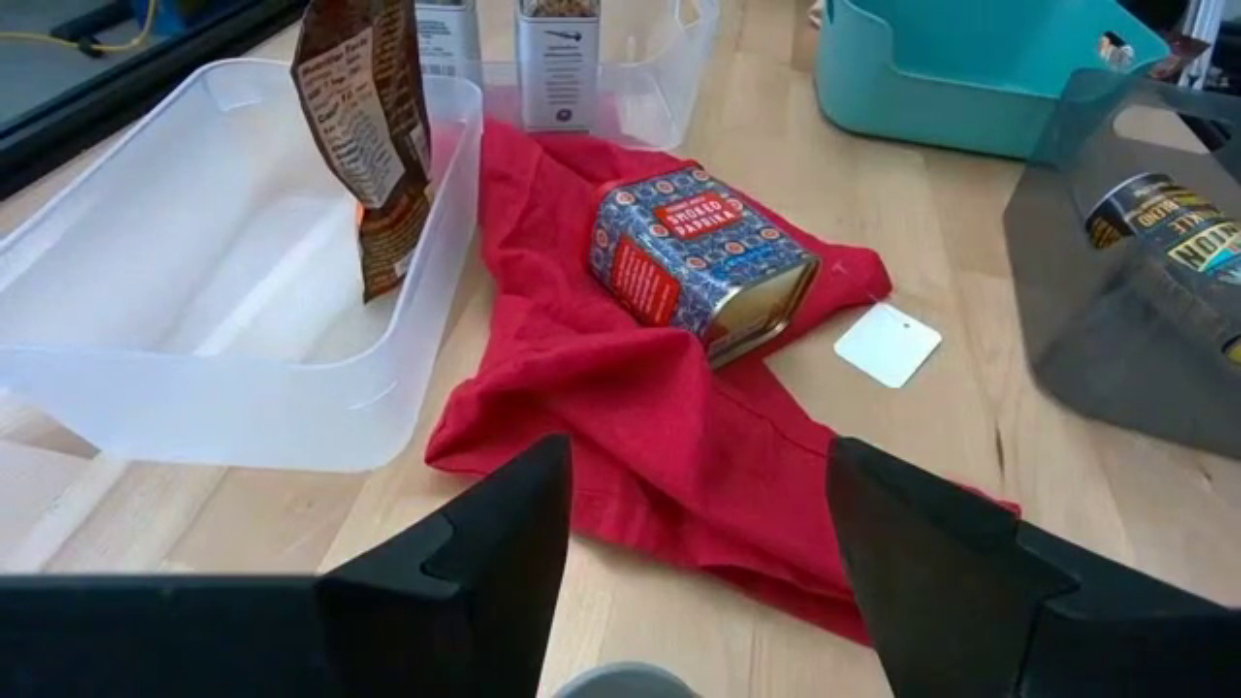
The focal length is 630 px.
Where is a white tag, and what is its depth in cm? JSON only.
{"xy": [889, 342], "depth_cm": 29.9}
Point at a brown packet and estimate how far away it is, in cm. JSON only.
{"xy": [355, 59], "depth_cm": 22.9}
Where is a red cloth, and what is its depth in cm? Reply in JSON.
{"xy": [700, 446], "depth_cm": 20.1}
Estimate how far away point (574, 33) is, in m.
0.33
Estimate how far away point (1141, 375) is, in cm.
25.6
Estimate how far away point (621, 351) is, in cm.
21.2
